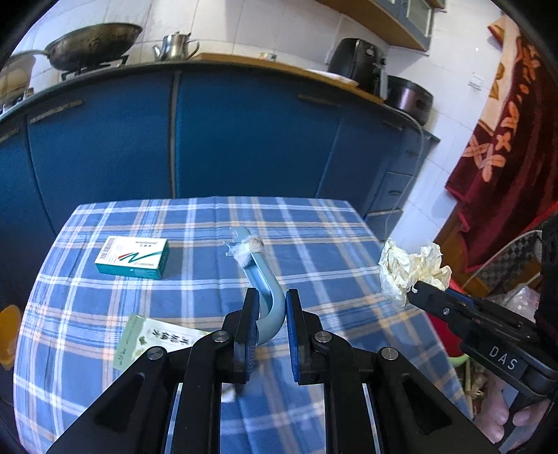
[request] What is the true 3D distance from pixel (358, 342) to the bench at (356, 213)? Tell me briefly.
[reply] My estimate is 27.3 centimetres.
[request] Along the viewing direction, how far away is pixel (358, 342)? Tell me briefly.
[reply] Looks like 20.7 centimetres.
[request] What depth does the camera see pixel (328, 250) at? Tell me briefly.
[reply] Maybe 31.3 centimetres.
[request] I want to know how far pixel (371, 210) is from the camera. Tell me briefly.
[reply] It's about 99.6 centimetres away.
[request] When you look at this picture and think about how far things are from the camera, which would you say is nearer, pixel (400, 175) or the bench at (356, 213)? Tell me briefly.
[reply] The bench at (356, 213) is the nearer one.
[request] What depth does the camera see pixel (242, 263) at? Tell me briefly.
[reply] About 12.9 centimetres from the camera.
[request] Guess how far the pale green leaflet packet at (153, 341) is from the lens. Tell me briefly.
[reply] The camera is 14.4 centimetres from the pale green leaflet packet at (153, 341).
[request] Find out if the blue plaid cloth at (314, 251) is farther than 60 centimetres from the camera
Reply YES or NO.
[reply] NO
